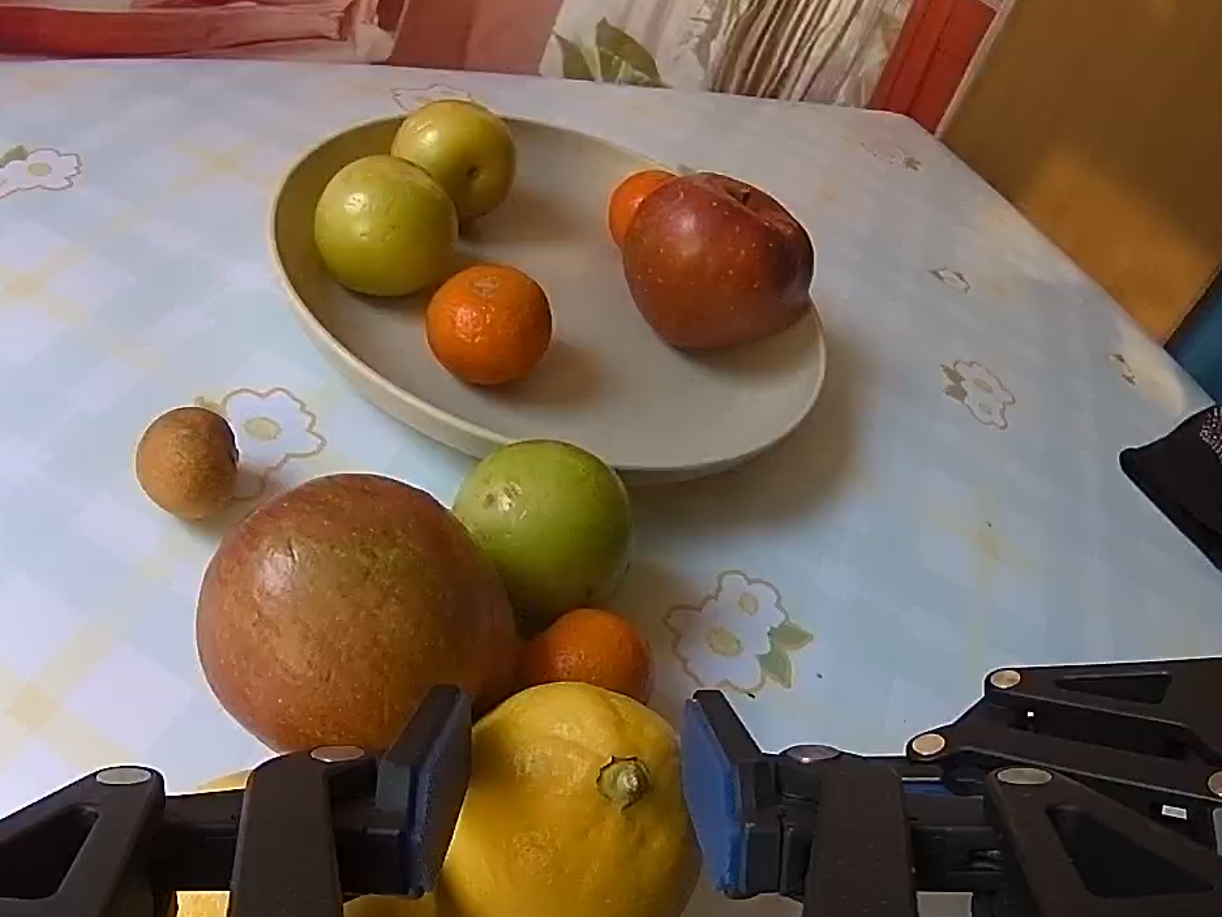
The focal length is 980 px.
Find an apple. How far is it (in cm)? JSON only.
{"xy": [716, 258], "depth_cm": 30.4}
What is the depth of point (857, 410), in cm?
36.3
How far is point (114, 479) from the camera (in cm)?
23.9
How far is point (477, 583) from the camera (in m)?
0.182
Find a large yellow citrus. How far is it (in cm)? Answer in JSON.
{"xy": [571, 860], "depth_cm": 15.0}
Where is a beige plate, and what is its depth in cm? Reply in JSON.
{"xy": [657, 412], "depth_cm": 31.8}
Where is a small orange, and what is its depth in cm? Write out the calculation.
Location: (492, 317)
Edges: (425, 325), (551, 325)
Apparent span = 551 - 425 = 126 px
True span ~ 3.7 cm
Depth = focal length * true span / apparent span = 980 * 3.7 / 126 = 28.8 cm
